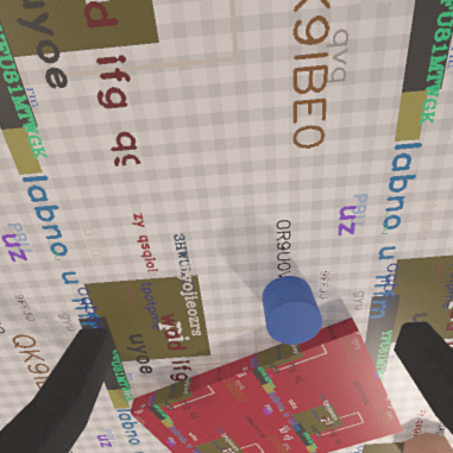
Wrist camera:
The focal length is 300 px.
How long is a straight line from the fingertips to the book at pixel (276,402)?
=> 18.9 cm
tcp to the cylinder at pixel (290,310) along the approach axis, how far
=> 7.5 cm
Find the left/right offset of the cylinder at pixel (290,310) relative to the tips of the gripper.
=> right: 3.1 cm
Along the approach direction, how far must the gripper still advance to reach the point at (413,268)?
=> 10.0 cm
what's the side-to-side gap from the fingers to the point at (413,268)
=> right: 11.8 cm
